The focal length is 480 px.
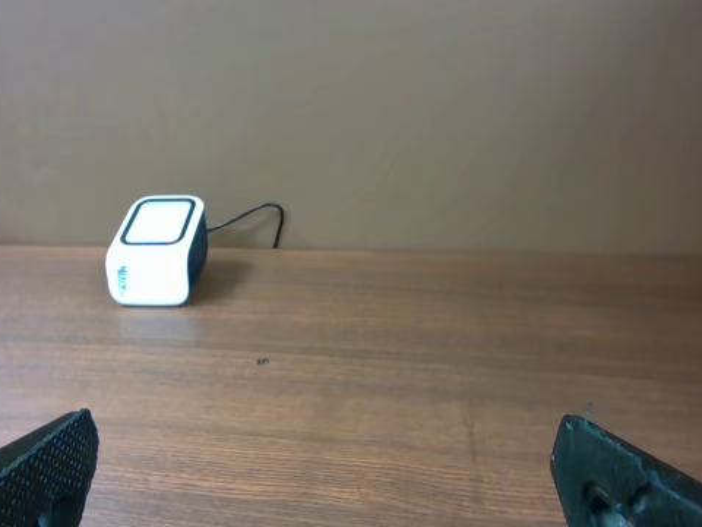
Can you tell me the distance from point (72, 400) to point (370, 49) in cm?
45.7

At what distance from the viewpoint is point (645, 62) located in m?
0.523

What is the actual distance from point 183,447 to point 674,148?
0.603 m

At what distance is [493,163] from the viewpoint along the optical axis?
22.84 inches

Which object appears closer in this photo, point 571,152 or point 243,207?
point 571,152

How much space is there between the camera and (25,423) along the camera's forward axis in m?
0.344

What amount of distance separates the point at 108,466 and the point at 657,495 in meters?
0.335

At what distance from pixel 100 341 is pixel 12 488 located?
42.1 centimetres

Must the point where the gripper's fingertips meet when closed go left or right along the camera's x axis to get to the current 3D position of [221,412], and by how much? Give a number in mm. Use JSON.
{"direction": "left", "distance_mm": 94}

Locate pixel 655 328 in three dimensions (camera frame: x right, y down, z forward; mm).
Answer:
(291, 62, 468)

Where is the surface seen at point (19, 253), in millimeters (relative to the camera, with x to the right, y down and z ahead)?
(-460, -13, 628)

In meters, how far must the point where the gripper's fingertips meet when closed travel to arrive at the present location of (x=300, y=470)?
0.241

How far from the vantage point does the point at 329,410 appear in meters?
0.363

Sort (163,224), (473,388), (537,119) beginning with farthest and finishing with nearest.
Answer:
(537,119)
(163,224)
(473,388)

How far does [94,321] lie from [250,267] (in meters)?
0.188

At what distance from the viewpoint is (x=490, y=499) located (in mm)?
295

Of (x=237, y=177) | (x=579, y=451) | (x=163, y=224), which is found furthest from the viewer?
(x=237, y=177)

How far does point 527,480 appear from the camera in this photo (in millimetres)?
309

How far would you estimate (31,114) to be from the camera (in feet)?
1.907

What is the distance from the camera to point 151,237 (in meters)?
0.501

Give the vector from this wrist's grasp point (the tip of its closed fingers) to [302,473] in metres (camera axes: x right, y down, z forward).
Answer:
(-0.027, 0.104, 0.216)

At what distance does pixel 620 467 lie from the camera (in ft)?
0.250

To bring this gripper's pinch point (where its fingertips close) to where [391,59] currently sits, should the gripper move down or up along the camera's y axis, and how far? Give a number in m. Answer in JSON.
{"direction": "up", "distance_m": 0.263}

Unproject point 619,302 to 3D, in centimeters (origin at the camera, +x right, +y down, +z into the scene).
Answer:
(28.2, 4.1, 51.3)

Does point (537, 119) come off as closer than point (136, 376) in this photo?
No

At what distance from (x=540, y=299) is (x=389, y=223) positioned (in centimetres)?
20.6
